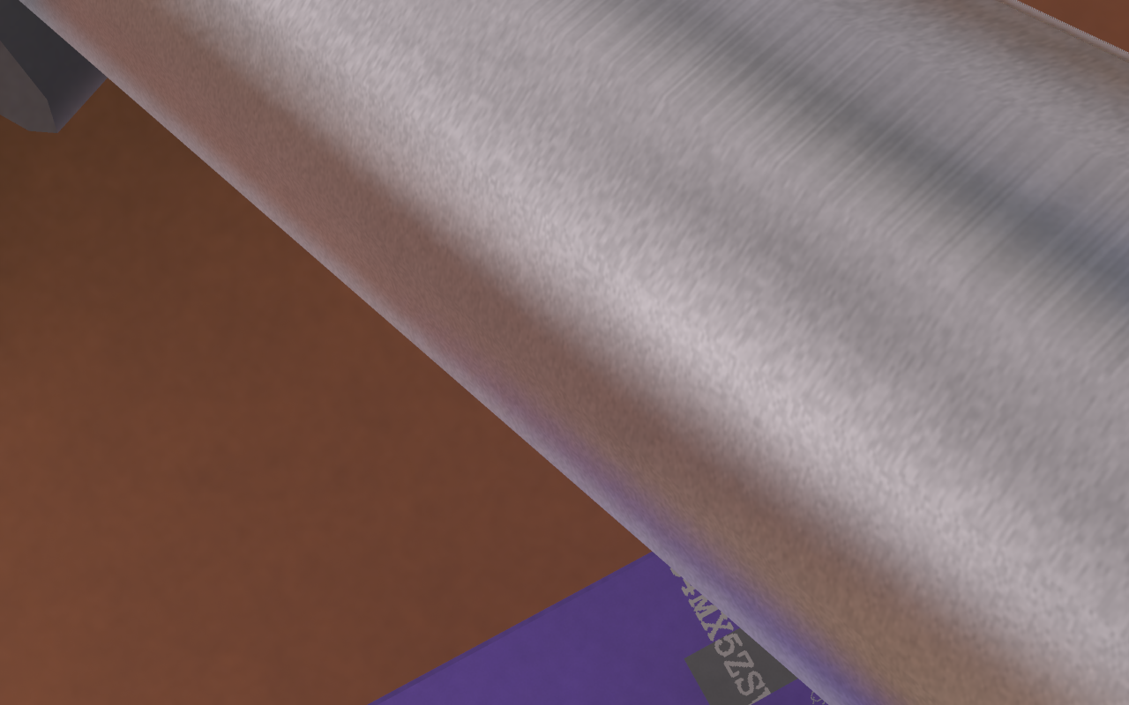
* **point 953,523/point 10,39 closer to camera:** point 953,523
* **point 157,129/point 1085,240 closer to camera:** point 1085,240
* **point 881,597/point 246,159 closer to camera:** point 881,597
